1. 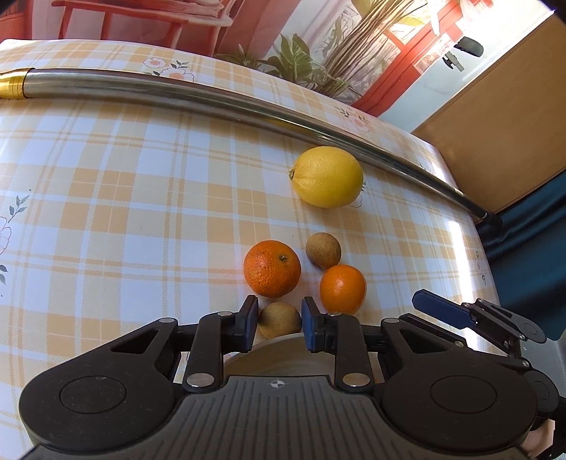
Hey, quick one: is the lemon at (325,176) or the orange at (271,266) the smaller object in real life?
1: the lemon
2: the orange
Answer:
2
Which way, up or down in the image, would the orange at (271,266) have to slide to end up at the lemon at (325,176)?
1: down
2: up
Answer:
2
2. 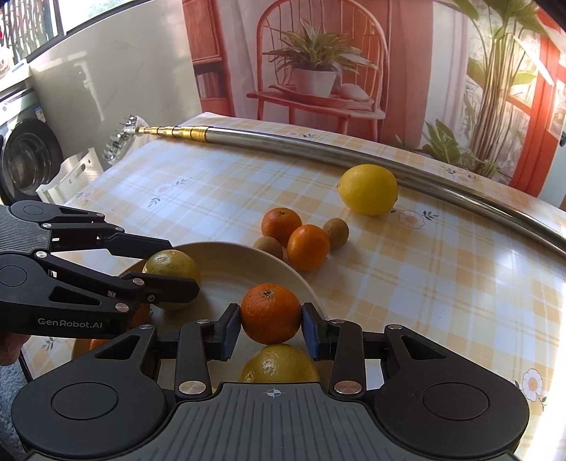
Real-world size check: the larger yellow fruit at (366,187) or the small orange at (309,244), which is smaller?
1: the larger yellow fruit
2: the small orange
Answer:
2
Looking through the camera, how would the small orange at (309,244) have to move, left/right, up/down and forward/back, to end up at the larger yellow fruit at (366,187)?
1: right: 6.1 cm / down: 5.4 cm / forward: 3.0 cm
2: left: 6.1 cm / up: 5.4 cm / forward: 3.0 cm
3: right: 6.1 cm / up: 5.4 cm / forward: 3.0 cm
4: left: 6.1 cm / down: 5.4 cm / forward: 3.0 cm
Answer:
3
